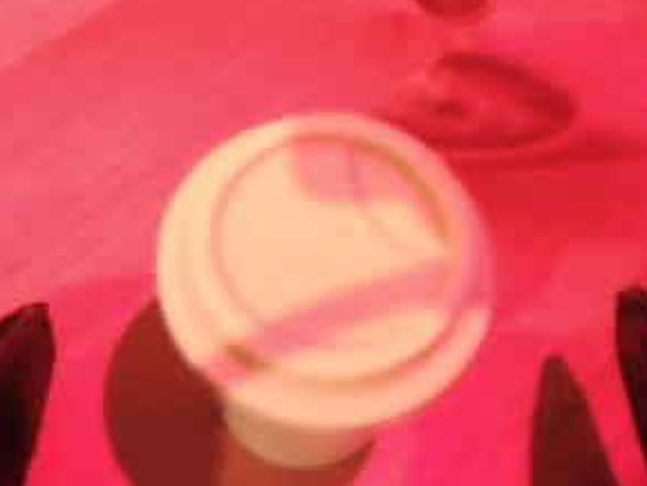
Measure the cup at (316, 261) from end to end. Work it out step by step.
Physical size ≈ 3.4 cm
Endpoints: (237, 137), (413, 413)
Size in pixels = sqrt((413 - 237)^2 + (413 - 137)^2) = 327 px
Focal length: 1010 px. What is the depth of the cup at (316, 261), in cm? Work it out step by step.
Distance = focal length * physical size / size in pixels = 1010 * 3.4 / 327 = 10.5 cm
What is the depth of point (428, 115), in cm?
17.1
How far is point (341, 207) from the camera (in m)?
0.107
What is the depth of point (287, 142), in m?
0.112
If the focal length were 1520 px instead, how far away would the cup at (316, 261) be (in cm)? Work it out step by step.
Distance = focal length * physical size / size in pixels = 1520 * 3.4 / 327 = 15.8 cm
